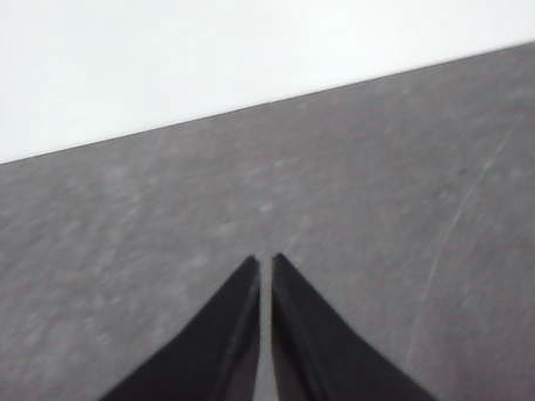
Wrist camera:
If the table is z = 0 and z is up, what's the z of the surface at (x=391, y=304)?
Its height is 0 mm.
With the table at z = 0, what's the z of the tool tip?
I'd estimate 198 mm.
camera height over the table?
It's 278 mm up.
